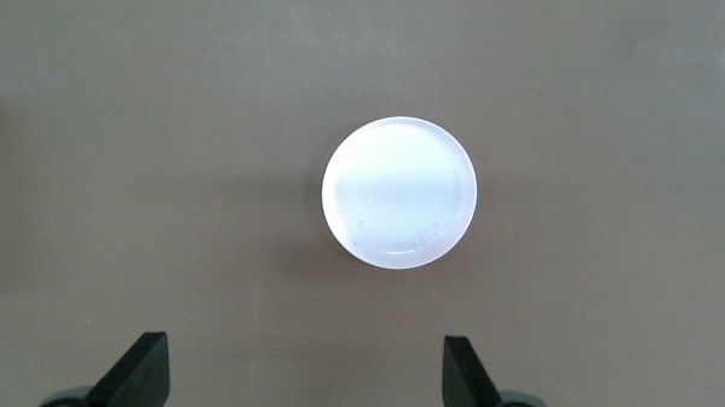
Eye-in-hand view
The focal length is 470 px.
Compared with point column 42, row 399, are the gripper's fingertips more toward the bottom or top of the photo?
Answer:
top
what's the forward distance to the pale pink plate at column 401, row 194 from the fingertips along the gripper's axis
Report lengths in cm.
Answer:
40.7cm
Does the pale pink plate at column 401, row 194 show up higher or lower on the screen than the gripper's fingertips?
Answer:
higher
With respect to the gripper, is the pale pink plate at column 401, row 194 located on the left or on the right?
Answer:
right
